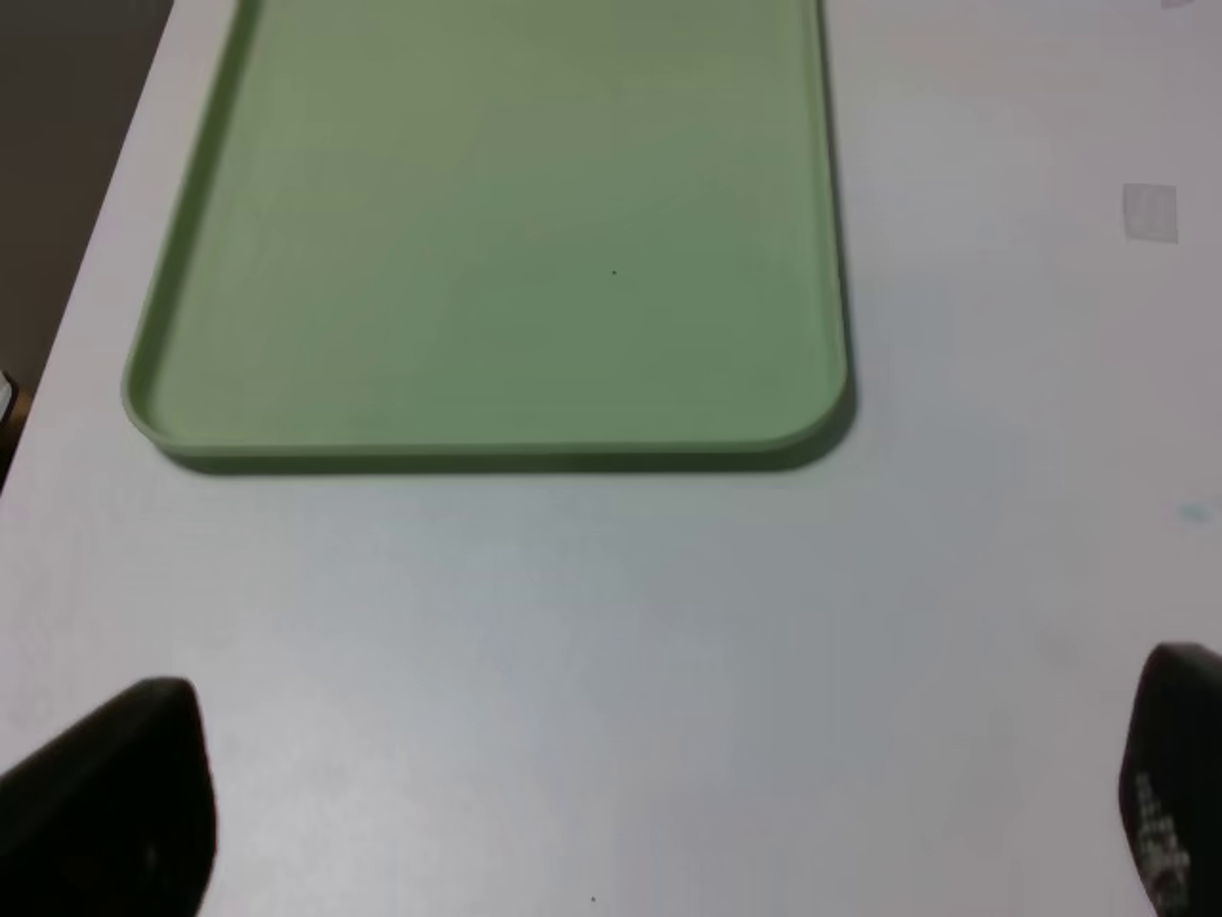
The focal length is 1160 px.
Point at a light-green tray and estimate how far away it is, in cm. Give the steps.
Location: (510, 230)
Edges: (168, 234), (835, 234)
Apparent size = 835 - 168 = 667 px
Physical size ~ 27.0 cm
Distance from the camera = focal length * physical size / apparent size = 1160 * 27.0 / 667 = 47.0 cm
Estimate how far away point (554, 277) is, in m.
0.46
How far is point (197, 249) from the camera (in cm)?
48.3
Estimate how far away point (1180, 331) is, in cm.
43.1
